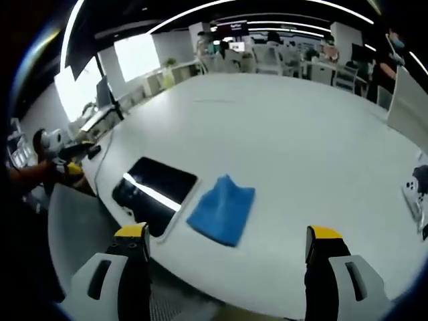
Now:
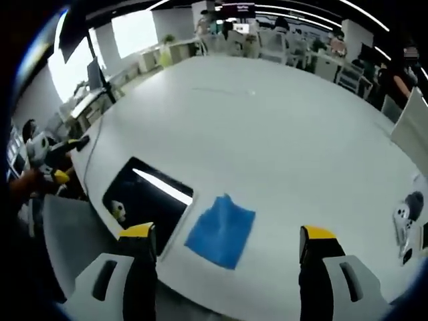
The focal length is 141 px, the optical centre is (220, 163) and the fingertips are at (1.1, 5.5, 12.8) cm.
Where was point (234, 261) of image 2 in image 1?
[235, 236]
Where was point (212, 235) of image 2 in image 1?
[213, 212]
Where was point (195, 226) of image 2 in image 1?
[197, 205]
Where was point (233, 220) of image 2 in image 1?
[232, 197]
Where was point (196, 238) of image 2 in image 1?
[197, 216]
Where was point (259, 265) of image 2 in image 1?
[263, 241]
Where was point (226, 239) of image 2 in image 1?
[226, 215]
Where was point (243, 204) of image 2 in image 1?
[243, 184]
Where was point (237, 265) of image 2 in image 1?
[239, 240]
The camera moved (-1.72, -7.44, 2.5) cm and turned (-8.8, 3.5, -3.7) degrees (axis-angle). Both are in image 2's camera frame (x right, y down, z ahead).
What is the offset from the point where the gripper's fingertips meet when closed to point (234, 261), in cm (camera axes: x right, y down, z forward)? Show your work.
Same point in image 1: (235, 236)
Lens distortion: too large to triangulate
Depth ≈ 18.8 cm
Right of the camera ≈ 2.2 cm
Down from the camera ≈ 15.7 cm
From the fingertips = (right, down, depth) - fingertips = (2.2, 15.7, 18.8) - (1.1, 5.5, 12.8) = (1.1, 10.2, 6.0) cm
Between the fingers? no
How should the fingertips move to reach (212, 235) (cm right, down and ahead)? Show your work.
Same point in image 1: (213, 212)
Lens distortion: too large to triangulate
Depth ≈ 21.4 cm
Right of the camera ≈ -1.3 cm
Down from the camera ≈ 12.0 cm
From the fingertips = (right, down, depth) - fingertips = (-1.3, 12.0, 21.4) - (1.1, 5.5, 12.8) = (-2.4, 6.5, 8.6) cm
Between the fingers? no
